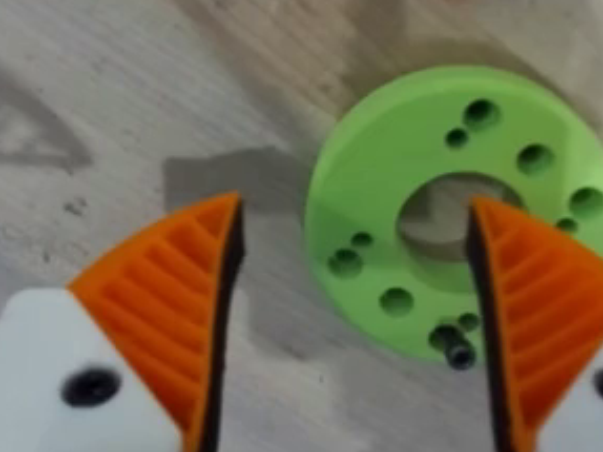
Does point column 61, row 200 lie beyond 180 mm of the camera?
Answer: yes
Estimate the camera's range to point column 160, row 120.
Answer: 230 mm
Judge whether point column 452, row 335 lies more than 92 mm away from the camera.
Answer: yes
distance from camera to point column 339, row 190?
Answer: 214 mm
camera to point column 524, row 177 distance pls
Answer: 208 mm
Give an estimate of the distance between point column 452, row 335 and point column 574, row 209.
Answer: 51 mm
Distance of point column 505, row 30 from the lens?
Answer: 209 mm
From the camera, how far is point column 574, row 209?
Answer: 213 mm
